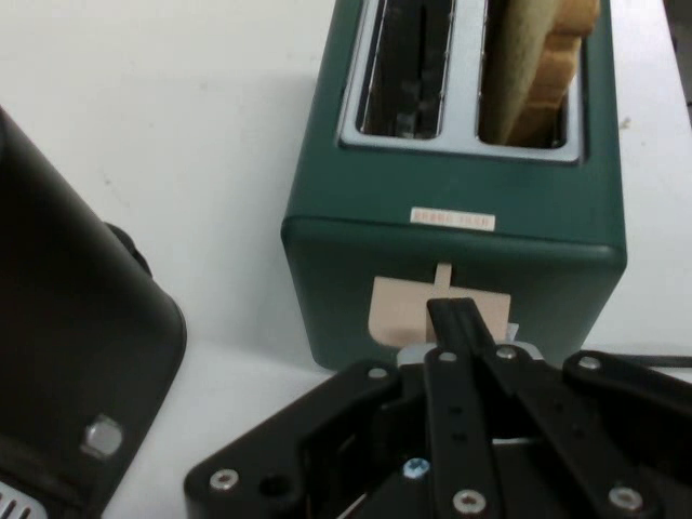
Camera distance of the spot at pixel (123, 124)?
About 49.7 cm
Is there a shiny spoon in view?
No
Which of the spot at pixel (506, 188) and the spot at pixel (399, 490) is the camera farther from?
The spot at pixel (506, 188)
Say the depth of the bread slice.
About 25.9 cm
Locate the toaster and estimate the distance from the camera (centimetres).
(455, 248), 24.0 cm
